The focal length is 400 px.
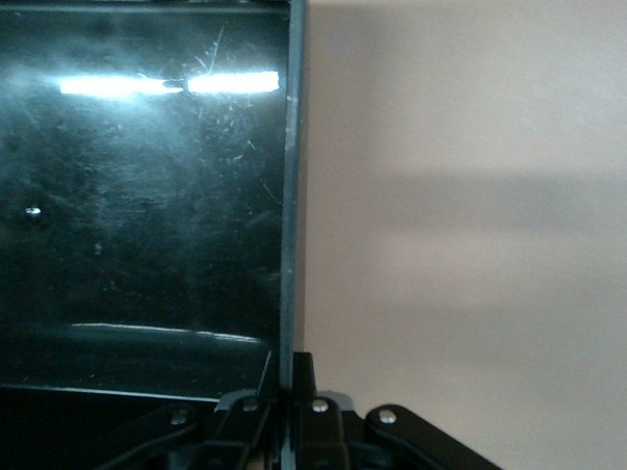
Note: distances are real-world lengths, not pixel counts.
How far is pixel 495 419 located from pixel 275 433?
0.557 ft

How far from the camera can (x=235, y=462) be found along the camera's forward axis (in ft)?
0.294

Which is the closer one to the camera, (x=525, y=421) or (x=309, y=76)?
(x=309, y=76)

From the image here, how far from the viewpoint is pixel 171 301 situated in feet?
0.711

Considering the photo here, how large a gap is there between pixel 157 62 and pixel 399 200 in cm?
13.6

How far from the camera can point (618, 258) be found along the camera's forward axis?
0.689 feet

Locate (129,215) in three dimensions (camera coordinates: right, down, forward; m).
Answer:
(-0.095, -0.010, 0.208)

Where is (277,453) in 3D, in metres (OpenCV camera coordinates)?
(-0.012, 0.070, 0.129)

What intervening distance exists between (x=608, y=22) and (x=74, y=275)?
29.6cm

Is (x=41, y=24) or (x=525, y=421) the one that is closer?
(x=41, y=24)

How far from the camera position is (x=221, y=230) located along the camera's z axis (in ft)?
0.680

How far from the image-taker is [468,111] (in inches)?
7.75

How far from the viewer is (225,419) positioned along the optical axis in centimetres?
11.3

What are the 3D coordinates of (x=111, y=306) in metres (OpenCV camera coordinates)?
(-0.110, 0.039, 0.220)

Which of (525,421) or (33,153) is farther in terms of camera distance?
(525,421)

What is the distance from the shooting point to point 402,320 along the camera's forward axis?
0.225 metres

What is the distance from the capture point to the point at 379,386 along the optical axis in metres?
0.235

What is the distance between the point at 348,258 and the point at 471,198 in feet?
0.234

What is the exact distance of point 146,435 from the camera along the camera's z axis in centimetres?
10.5

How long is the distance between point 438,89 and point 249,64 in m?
0.092

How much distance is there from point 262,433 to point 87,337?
161 mm
